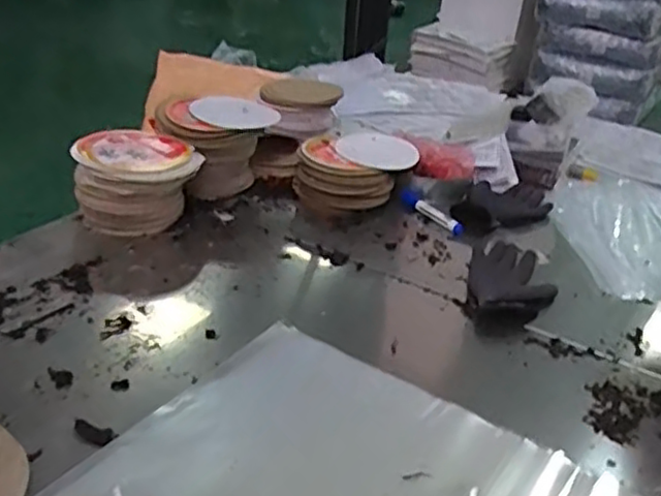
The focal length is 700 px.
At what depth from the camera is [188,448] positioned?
0.65 metres

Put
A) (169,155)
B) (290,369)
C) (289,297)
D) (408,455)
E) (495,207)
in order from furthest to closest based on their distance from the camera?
(495,207) > (169,155) > (289,297) > (290,369) > (408,455)

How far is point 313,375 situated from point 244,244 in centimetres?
31.2

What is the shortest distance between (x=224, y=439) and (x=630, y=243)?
74.5 cm

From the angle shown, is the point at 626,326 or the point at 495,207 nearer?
the point at 626,326

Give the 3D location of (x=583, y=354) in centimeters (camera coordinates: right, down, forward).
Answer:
(30.8, 13.1, 84.2)

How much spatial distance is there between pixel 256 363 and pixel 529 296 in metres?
0.39

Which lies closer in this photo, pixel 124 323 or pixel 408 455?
pixel 408 455

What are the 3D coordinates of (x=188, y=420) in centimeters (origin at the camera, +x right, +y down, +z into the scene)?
(-13.5, 16.4, 68.0)

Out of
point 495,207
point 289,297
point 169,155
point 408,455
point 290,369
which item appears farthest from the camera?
point 495,207

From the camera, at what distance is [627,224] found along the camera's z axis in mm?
1155

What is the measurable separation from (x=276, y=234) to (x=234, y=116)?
0.680 feet

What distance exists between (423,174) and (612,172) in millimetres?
460

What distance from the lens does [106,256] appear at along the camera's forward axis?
917 millimetres

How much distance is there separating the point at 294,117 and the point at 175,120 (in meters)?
0.24

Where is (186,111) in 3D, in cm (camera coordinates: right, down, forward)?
(-21.5, -20.5, 106.6)

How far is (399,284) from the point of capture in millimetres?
931

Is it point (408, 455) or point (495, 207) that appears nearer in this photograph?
point (408, 455)

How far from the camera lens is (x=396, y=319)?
85.8 centimetres

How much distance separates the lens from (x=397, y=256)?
0.99m

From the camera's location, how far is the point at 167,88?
1448 millimetres

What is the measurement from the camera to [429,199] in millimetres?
1158

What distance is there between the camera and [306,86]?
1283mm
